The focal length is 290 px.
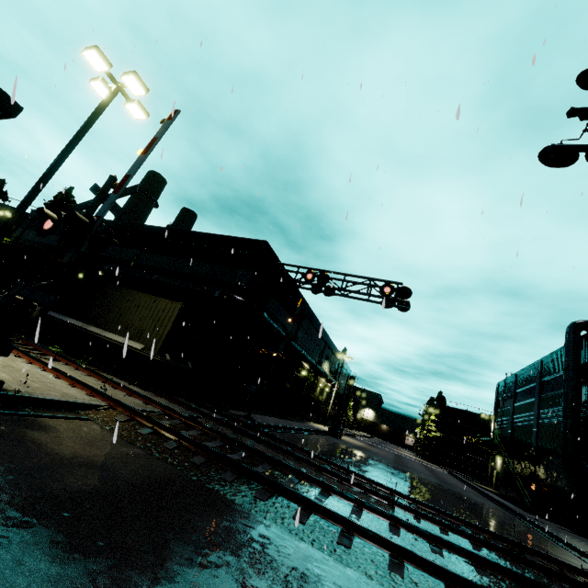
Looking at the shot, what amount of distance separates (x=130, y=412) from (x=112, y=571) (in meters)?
5.43

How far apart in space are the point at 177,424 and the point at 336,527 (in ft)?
18.2

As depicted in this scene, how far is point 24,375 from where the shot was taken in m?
7.61

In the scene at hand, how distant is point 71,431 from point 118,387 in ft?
17.0

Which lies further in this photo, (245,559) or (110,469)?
(110,469)

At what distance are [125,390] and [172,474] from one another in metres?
6.10

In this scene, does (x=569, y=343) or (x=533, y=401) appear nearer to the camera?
(x=569, y=343)

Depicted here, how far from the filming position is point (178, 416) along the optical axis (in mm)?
9367

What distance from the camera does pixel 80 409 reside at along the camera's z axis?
699 centimetres

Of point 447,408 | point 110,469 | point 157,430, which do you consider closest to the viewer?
point 110,469

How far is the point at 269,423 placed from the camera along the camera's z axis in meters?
18.4

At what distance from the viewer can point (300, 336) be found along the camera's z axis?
30.8 metres

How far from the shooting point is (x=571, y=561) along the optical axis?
37.7ft

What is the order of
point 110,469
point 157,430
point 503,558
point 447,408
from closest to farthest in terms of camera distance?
point 110,469
point 157,430
point 503,558
point 447,408

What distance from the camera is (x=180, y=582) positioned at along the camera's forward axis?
9.61 feet

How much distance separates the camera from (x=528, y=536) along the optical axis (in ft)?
45.4

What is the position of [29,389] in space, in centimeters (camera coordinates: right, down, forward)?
(-590, 213, 657)

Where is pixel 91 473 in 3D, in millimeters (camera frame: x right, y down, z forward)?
(-3050, 2704, 4426)

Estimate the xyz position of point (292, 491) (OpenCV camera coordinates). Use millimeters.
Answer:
(-27, 3860, 5758)

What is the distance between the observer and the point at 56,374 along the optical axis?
8.86 m

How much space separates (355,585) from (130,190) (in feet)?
28.3

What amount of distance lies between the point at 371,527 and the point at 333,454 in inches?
463

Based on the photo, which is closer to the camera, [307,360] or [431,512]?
[431,512]
